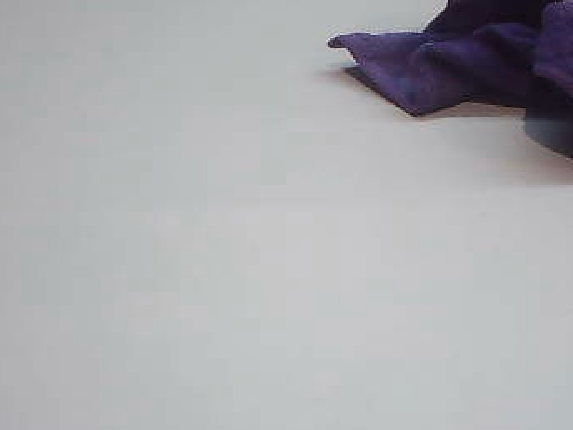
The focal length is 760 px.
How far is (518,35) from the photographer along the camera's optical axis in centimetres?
38.2

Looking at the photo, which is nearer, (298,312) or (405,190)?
(298,312)

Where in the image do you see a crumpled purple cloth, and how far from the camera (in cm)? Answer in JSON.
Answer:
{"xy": [538, 35], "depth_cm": 38.1}

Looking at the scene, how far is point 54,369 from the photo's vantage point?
270 millimetres

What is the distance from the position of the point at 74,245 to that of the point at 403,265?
5.43 inches

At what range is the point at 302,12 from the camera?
19.88 inches

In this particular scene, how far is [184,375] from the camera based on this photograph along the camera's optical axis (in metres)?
0.265

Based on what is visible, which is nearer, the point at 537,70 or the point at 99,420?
the point at 99,420

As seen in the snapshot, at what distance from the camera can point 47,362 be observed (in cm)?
27.2

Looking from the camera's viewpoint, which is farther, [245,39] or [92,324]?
[245,39]

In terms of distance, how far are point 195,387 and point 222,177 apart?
0.124 metres

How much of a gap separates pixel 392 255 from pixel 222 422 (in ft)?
0.335

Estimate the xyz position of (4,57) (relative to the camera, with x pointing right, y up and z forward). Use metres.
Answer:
(-0.169, 0.094, 0.464)

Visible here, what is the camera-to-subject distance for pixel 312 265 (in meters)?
0.307

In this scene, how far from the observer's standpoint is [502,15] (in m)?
0.426

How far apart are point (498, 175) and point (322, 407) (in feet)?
0.515

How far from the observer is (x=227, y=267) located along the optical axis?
0.308 m

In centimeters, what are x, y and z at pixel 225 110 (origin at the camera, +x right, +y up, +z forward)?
(-3.3, 5.6, 40.8)
